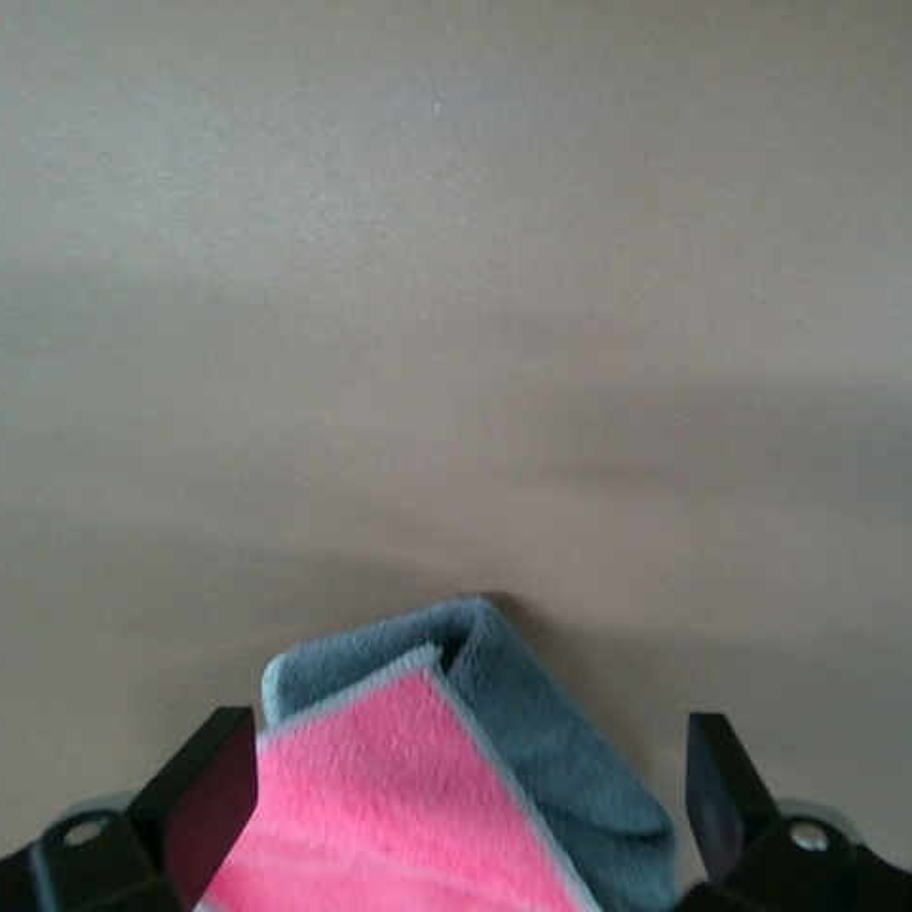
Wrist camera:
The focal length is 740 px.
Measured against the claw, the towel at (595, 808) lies right.
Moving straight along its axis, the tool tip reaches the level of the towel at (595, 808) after 41 millimeters.
